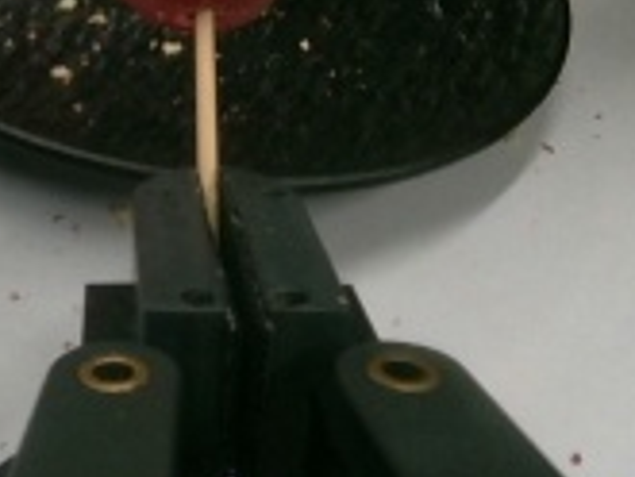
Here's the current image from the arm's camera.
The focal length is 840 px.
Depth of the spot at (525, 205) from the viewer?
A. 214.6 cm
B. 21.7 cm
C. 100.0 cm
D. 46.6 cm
B.
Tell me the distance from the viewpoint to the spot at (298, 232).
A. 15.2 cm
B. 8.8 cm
B.
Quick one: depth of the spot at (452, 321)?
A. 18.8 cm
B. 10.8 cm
A.
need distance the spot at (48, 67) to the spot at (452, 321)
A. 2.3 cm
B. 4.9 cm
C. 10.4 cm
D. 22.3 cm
C.
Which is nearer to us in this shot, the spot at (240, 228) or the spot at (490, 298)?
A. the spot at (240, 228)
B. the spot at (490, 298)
A.
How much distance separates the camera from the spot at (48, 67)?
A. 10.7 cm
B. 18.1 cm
B.
